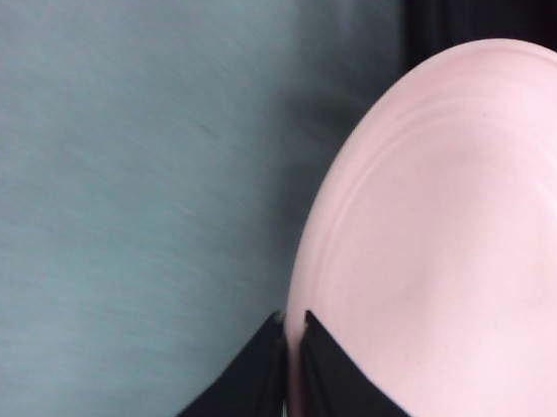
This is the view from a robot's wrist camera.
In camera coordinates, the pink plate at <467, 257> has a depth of 7in.
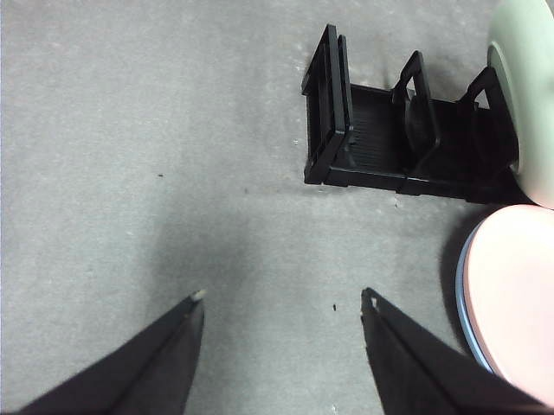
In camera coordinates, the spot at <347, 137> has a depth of 12in.
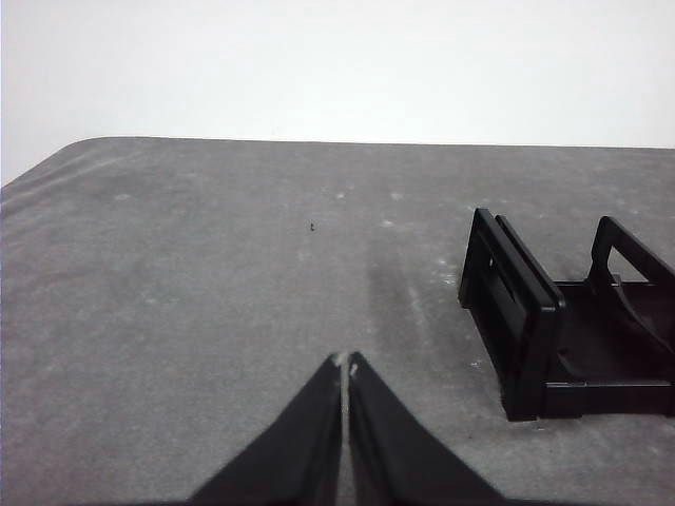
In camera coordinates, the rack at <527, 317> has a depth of 10in.
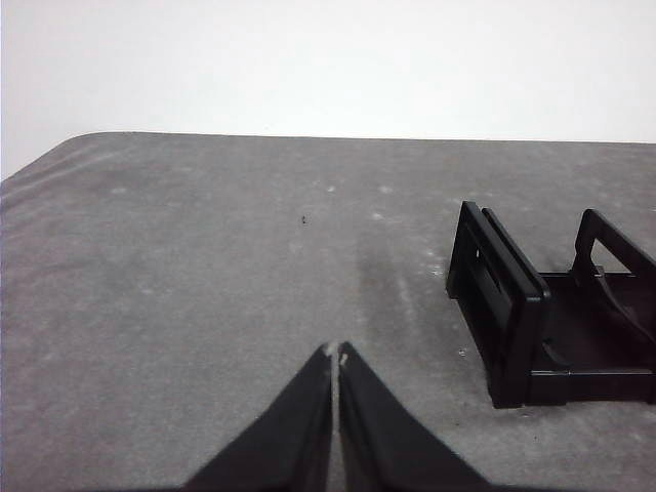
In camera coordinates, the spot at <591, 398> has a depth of 11in.
